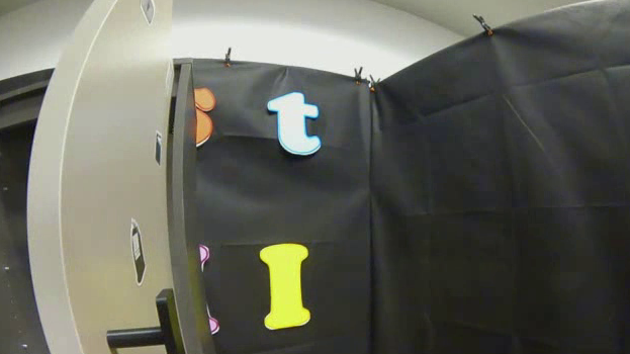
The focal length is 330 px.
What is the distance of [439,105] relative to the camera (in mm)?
891

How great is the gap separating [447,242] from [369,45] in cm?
100.1

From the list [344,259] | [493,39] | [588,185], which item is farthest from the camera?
[344,259]

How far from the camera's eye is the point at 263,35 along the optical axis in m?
1.142

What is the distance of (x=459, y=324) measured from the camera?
0.711m

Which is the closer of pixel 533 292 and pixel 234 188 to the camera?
pixel 533 292

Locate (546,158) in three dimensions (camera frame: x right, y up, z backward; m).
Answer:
(0.489, 0.082, -0.596)

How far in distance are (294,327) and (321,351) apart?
131 millimetres

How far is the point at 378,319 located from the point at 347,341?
0.434ft

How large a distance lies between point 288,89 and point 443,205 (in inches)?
24.97

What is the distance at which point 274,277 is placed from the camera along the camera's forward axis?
2.961ft

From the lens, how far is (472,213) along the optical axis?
754 millimetres

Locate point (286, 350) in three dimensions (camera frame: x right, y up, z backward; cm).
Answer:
(-9.4, -57.9, -85.1)

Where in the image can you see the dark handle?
(163, 340)

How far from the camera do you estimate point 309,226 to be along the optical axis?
973mm

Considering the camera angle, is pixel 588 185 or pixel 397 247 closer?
pixel 588 185

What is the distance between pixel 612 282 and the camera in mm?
414

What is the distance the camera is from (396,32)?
4.646 feet

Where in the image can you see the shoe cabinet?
(6, 267)
